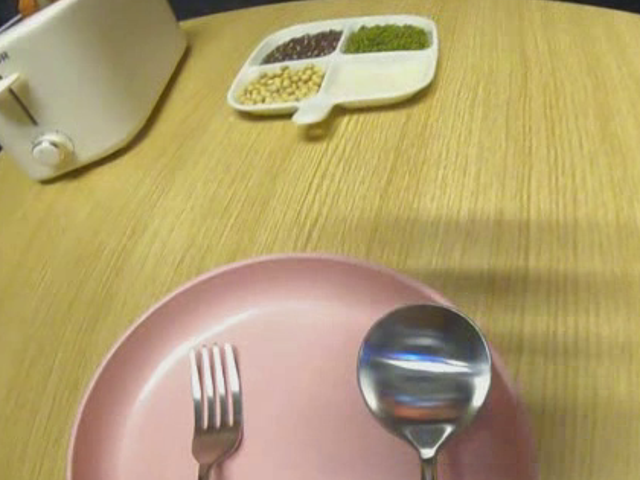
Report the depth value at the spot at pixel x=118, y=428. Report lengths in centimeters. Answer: approximately 21.4 centimeters
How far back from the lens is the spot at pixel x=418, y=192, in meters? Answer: approximately 0.292 meters
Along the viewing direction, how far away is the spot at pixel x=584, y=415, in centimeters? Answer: approximately 18.3 centimeters
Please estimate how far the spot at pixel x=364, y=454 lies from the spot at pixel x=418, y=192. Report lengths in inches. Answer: approximately 6.9 inches
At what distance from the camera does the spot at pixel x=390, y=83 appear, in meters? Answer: approximately 0.358 meters
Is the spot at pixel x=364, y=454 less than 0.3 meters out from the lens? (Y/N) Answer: Y
